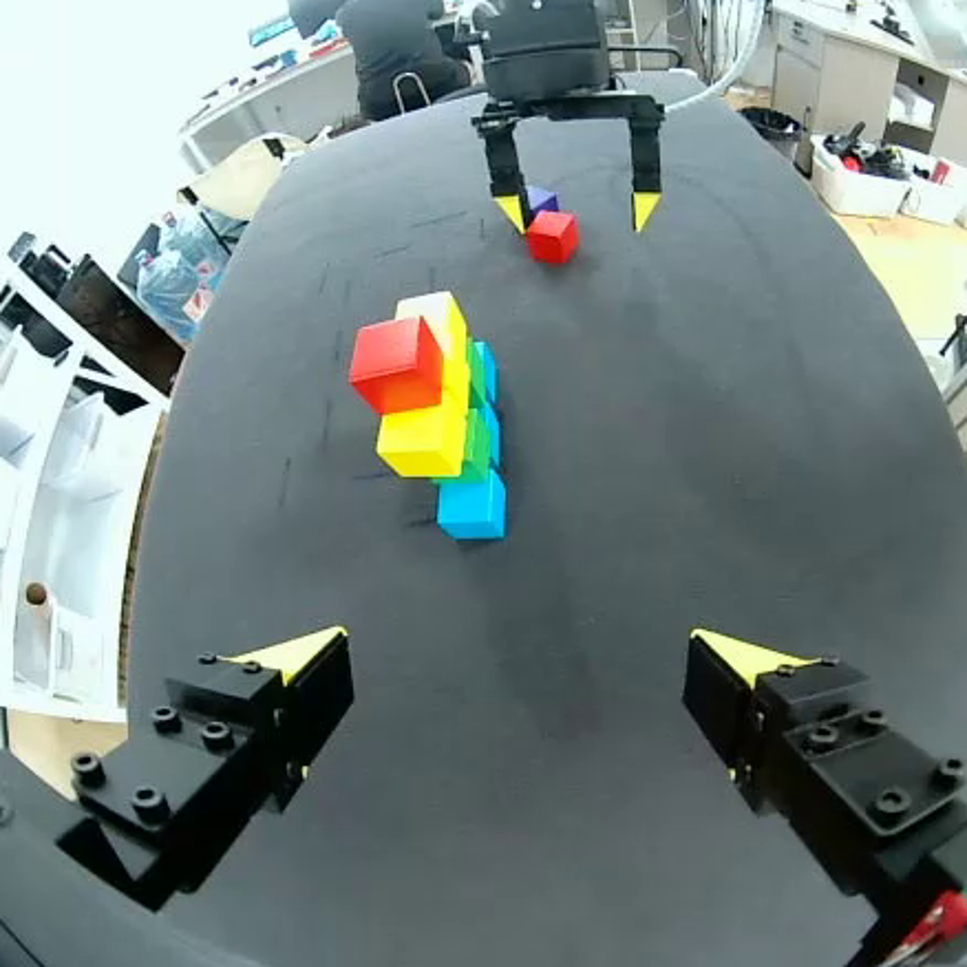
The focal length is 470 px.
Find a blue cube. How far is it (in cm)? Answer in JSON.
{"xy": [473, 506], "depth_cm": 24.0}
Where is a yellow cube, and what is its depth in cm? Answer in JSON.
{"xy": [418, 440], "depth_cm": 19.5}
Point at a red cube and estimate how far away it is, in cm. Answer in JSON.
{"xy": [394, 374], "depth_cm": 17.8}
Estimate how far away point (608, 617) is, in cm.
23.3
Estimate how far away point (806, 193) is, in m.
0.34
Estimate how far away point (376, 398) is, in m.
0.19
